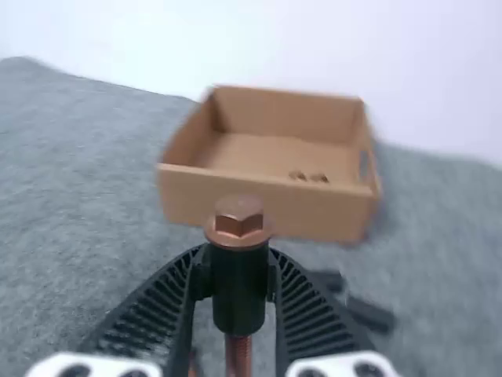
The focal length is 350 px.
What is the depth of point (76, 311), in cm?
27.2
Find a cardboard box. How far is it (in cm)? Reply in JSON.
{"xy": [256, 141], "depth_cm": 46.5}
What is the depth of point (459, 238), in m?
0.344
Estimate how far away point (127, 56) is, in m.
0.564
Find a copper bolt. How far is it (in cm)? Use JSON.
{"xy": [238, 345], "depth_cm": 13.3}
